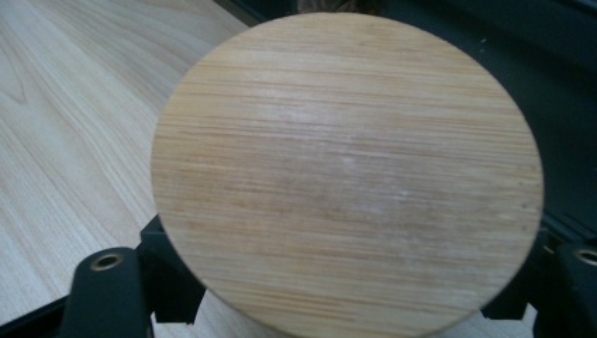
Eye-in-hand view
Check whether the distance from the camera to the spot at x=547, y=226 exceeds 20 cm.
No
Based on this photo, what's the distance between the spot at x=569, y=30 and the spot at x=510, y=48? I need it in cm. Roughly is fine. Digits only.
5
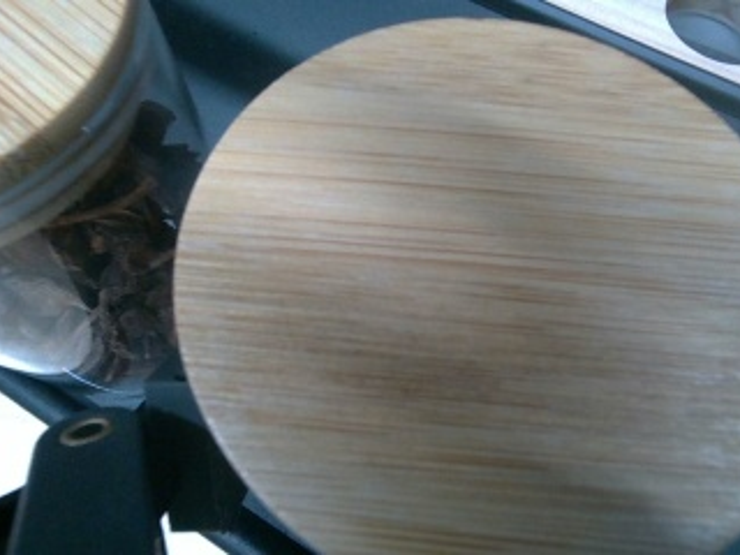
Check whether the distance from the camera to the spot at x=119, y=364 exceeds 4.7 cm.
Yes
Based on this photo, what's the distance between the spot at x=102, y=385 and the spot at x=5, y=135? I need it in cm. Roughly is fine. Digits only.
7
